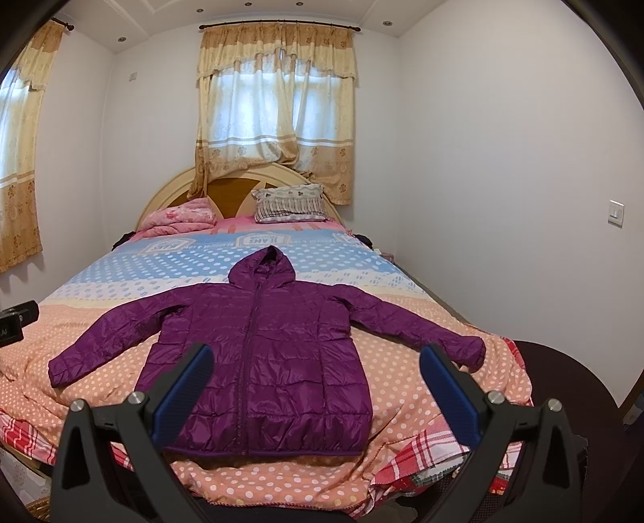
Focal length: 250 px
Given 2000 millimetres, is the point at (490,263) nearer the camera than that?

Yes

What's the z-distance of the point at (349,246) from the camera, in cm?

128.5 centimetres

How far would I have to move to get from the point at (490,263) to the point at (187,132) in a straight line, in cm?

259.6 centimetres

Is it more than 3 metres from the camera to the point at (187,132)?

No

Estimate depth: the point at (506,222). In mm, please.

1070 millimetres

